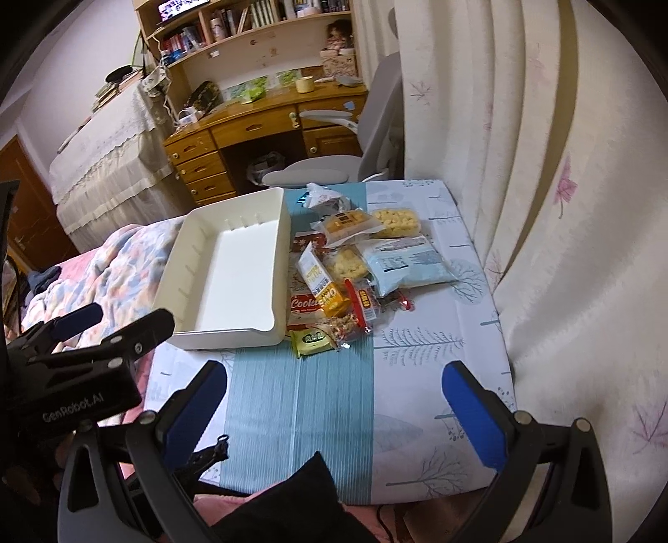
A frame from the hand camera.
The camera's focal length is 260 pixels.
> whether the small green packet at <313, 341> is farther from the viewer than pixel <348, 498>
yes
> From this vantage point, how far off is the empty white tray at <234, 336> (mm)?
349 mm from the camera.
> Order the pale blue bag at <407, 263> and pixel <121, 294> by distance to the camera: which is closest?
I'd say the pale blue bag at <407, 263>.
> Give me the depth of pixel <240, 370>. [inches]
The depth is 15.2 in.
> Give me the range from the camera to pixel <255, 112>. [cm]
Maybe 101.7 cm.
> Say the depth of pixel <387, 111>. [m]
0.497 m from the camera.
